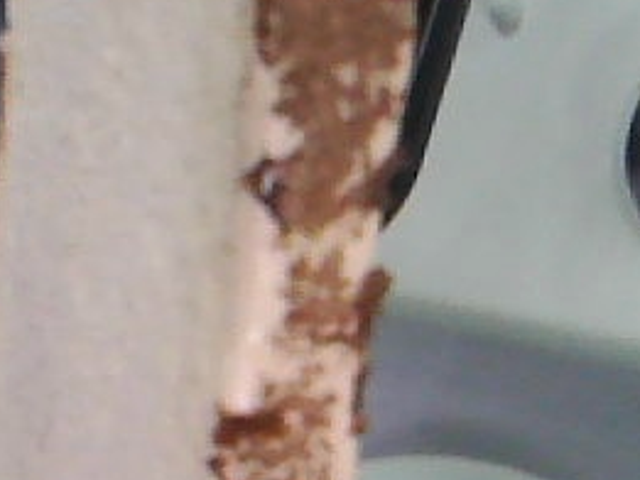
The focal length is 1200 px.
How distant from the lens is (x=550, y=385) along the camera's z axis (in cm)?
30.5

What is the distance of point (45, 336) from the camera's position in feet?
0.47

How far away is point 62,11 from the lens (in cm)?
14.0

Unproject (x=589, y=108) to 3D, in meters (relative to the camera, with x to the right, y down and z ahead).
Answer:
(0.055, -0.027, 0.258)

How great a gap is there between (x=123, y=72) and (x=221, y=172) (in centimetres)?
2.4

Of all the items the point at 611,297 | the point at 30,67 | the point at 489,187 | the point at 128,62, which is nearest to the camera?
the point at 128,62

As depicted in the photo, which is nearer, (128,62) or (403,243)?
(128,62)

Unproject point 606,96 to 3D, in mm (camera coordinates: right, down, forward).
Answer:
(58, -29, 257)

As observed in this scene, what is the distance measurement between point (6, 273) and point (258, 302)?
60mm

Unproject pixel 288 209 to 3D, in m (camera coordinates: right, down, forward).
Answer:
(-0.003, -0.003, 0.104)

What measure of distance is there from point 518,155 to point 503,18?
0.03m

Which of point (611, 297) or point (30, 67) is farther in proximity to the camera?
point (611, 297)

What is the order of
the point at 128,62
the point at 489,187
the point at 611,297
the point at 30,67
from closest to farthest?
the point at 128,62 < the point at 30,67 < the point at 611,297 < the point at 489,187

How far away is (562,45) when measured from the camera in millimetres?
267

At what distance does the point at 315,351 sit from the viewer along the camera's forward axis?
0.350ft

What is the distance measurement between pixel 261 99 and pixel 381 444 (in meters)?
0.23

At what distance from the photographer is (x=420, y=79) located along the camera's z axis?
0.941 feet

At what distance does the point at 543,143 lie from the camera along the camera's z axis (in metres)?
0.26

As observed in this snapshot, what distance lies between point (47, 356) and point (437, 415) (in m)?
0.19

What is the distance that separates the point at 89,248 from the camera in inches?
5.27

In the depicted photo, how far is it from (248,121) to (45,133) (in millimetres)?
47

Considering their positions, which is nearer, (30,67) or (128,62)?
(128,62)

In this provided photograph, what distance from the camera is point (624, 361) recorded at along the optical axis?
23.9 cm
